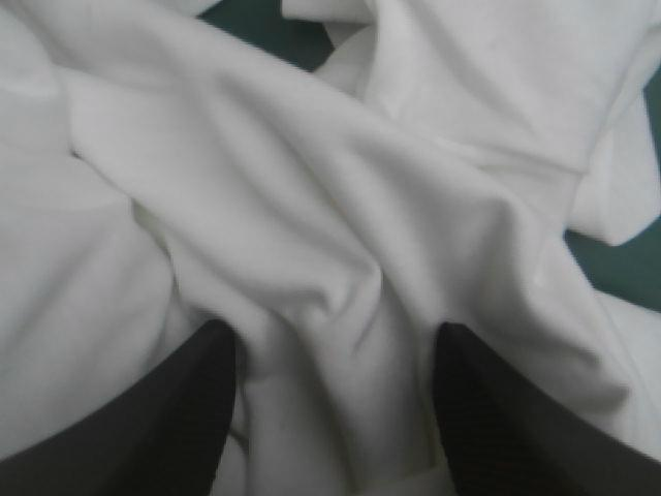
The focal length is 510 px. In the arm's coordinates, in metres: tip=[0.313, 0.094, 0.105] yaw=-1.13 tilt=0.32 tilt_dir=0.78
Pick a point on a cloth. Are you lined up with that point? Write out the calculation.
Cloth: at (189, 178)
Going straight down, the gripper lands at: (335, 358)
Gap right in the image ≈ -0.035 m
Gap up in the image ≈ 0.042 m
Image right, in the arm's axes = (cos(yaw), sin(yaw)) = (cos(-1.13), sin(-1.13)) = (0.427, -0.904)
Image up, in the arm's axes = (-sin(yaw), cos(yaw)) = (0.904, 0.427)
Move = gap right × image right + gap up × image up = -0.035 × (0.427, -0.904) + 0.042 × (0.904, 0.427) = (0.023, 0.050) m
Goal = tip + move = (0.313, 0.094) + (0.023, 0.050) = (0.336, 0.144) m
Distance to move = √(0.023² + 0.050²) = 0.055 m
Lined up (within 0.02 m)? 0.055 ≥ 0.02, so no
